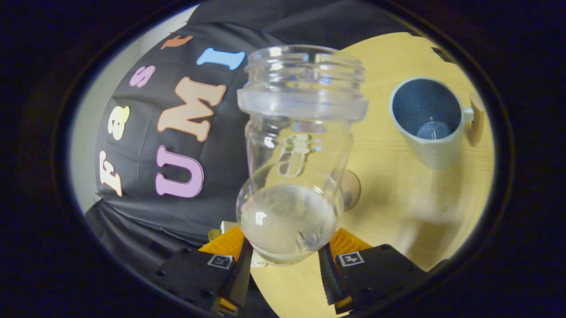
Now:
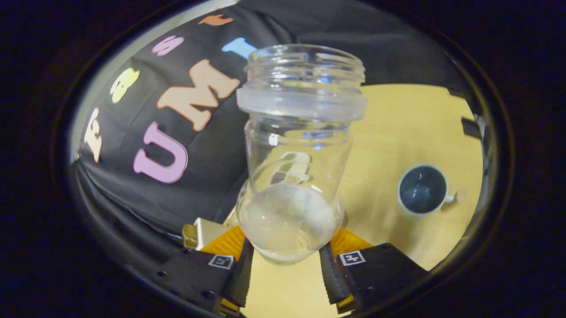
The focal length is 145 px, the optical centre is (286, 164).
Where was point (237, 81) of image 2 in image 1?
[223, 87]
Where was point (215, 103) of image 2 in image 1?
[210, 112]
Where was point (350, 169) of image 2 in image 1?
[353, 130]
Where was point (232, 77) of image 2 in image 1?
[217, 84]
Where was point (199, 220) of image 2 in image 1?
[223, 223]
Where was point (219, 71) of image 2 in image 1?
[202, 83]
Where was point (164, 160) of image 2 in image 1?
[182, 177]
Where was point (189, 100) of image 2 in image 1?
[185, 116]
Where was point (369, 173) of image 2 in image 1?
[374, 128]
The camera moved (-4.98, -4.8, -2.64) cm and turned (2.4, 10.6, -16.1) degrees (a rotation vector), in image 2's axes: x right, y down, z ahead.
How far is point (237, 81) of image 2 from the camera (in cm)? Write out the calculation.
In image 1: (223, 87)
Lens distortion: too large to triangulate
Depth by eye ≈ 59.1 cm
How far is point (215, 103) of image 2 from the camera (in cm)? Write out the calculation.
In image 1: (210, 112)
Lens distortion: too large to triangulate
Depth by eye ≈ 57.9 cm
